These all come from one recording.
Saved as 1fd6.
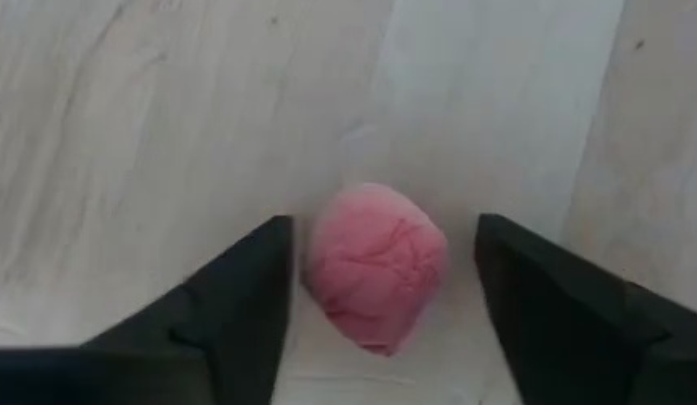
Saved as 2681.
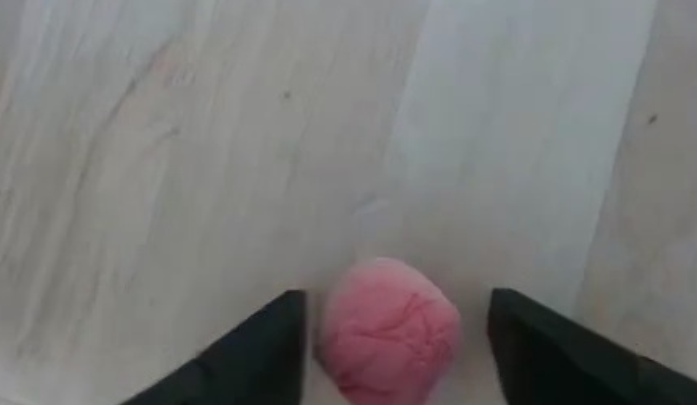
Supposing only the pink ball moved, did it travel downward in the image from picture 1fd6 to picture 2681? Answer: Yes
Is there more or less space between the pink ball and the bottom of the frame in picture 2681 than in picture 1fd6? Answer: Less
